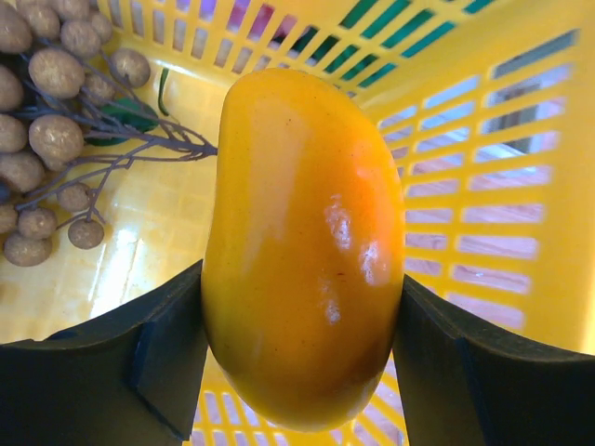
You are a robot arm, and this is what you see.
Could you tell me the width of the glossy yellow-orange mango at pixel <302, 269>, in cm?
5.9cm
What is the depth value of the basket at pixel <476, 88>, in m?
0.199m
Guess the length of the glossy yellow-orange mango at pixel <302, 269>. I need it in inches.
4.1in
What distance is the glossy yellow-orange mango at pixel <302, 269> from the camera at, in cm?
9.5cm
